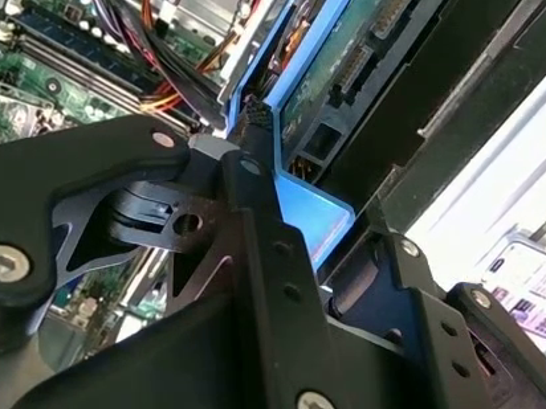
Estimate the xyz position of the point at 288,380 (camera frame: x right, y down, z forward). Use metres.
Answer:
(0.002, 0.022, 0.065)

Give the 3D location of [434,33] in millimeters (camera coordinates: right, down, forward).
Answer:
(39, -41, 128)

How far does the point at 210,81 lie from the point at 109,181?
0.724 feet

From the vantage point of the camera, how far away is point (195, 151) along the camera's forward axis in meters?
0.117

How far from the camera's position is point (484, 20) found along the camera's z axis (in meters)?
0.125

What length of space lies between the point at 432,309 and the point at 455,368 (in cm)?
1.3

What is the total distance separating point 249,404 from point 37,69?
14.27 inches

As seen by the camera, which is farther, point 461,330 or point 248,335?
point 461,330

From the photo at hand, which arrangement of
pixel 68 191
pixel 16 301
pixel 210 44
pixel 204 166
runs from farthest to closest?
pixel 210 44, pixel 204 166, pixel 68 191, pixel 16 301

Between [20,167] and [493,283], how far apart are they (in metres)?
0.437

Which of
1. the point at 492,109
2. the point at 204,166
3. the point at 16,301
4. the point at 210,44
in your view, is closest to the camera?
the point at 16,301

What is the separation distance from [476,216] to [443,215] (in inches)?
1.05

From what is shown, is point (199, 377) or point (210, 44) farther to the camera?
point (210, 44)

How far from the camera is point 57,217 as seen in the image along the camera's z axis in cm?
8.3

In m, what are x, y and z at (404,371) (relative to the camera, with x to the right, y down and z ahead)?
(0.022, 0.028, 0.089)

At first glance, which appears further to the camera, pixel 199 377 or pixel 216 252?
pixel 216 252

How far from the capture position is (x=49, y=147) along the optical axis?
89mm

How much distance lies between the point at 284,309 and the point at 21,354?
1.42 inches

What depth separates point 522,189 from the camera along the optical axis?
0.415 meters

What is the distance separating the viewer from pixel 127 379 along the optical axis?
6.3cm

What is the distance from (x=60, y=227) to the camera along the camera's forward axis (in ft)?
0.282

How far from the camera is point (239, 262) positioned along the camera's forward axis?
0.282 feet

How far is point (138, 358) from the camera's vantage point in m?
0.066
